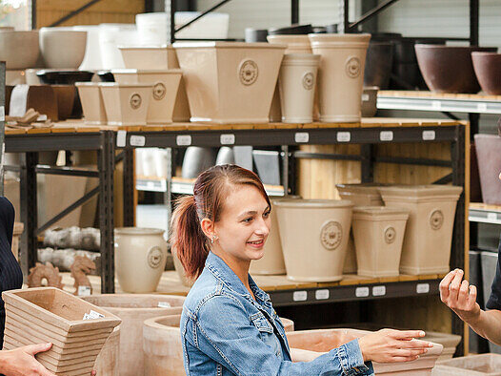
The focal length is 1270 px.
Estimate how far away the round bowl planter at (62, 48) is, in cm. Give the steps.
Opposite edges: (39, 45), (86, 45)
True size ≈ 30.0 cm
Size in the image = 86 − 39 = 47 px
Depth = focal length × true size ÷ size in the image = 1270 × 30.0 ÷ 47 = 810.6 cm
